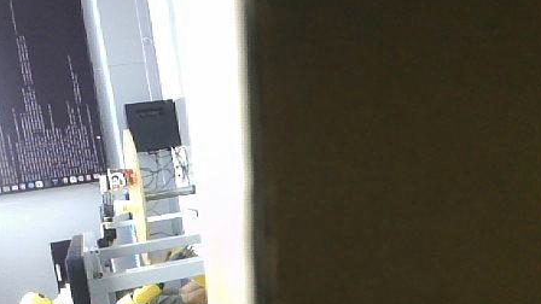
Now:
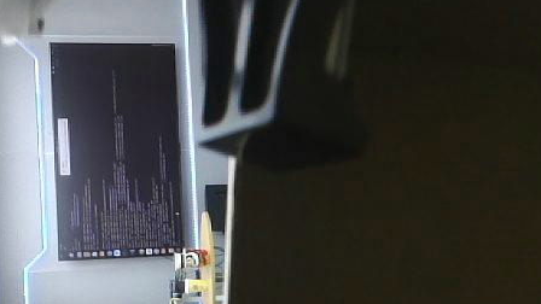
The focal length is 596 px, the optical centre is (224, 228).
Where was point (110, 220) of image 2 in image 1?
[26, 150]
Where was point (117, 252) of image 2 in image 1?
[39, 183]
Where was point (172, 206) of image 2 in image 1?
[91, 130]
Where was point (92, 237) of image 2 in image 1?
[9, 170]
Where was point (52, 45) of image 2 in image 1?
out of view
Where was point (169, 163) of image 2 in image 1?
[83, 84]
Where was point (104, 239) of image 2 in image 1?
[23, 171]
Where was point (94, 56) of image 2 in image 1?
out of view
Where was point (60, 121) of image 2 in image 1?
out of view
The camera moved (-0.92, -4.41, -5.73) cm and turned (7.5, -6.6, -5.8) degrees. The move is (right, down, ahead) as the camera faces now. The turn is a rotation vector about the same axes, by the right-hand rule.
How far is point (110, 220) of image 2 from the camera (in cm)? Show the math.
Same point in image 1: (26, 150)
Lens distortion: small
Without the rotation = (26, 150) rotated by (-7.5, 6.6, 5.8) degrees = (106, 214)
Parallax in y = 214 - 220 = -6 px, too small to triangulate
Estimated depth ≈ 587.6 cm
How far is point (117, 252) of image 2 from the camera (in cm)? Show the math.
Same point in image 1: (39, 183)
Lens distortion: small
Without the rotation = (39, 183) rotated by (-7.5, 6.6, 5.8) degrees = (114, 247)
Parallax in y = 247 - 252 = -5 px, too small to triangulate
Estimated depth ≈ 587.3 cm
